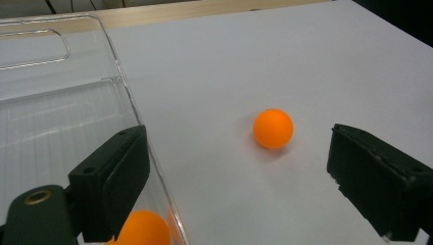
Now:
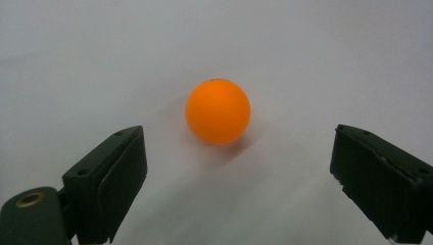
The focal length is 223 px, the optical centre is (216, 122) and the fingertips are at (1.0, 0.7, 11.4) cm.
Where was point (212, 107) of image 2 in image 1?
[271, 124]
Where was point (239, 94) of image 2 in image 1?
[287, 118]
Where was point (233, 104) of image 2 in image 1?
[283, 124]
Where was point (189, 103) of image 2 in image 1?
[256, 121]
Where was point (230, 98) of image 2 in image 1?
[281, 120]
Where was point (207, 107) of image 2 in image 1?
[268, 124]
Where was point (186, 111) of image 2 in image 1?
[253, 126]
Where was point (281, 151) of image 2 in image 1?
[308, 159]
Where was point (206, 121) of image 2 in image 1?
[267, 133]
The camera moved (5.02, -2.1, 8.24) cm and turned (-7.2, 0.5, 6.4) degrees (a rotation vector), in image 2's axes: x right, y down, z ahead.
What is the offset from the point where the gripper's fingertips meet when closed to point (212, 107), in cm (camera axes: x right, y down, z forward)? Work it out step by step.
In image 1: (271, 124)
Lens distortion: small
With the camera's turn undone = (271, 124) rotated by (7.2, -0.5, -6.4) degrees = (268, 90)
Disparity in x = 268 - 212 = 56 px
Pixels from centre = 268 - 216 = 52 px
Depth = (focal length × move right - pixels from centre × move ahead) / disparity = (223 × 5.02 - 52 × 8.24) / 56 = (1119.46 - 428.48) / 56 = 690.98 / 56 = 12.3 cm
Right of the camera = (x - centre x) × depth / focal length = (212 - 216) × 12.3 / 223 = -0.2 cm
Down from the camera = (y - centre y) × depth / focal length = (107 - 122) × 12.3 / 223 = -0.8 cm
From the fingertips = (right, down, depth) - fingertips = (-0.2, -0.8, 12.3) - (1.0, 0.7, 11.4) = (-1.2, -1.5, 0.9) cm
Between the fingers? maybe
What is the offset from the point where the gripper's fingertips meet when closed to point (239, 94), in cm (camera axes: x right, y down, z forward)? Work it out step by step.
In image 1: (287, 118)
Lens distortion: small
With the camera's turn undone = (287, 118) rotated by (7.2, -0.5, -6.4) degrees = (283, 82)
Disparity in x = 283 - 239 = 44 px
Pixels from centre = 283 - 216 = 67 px
Depth = (focal length × move right - pixels from centre × move ahead) / disparity = (223 × 5.02 - 67 × 8.24) / 44 = (1119.46 - 552.08) / 44 = 567.38 / 44 = 12.9 cm
Right of the camera = (x - centre x) × depth / focal length = (239 - 216) × 12.9 / 223 = 1.3 cm
Down from the camera = (y - centre y) × depth / focal length = (94 - 122) × 12.9 / 223 = -1.6 cm
From the fingertips = (right, down, depth) - fingertips = (1.3, -1.6, 12.9) - (1.0, 0.7, 11.4) = (0.3, -2.3, 1.5) cm
Between the fingers? no
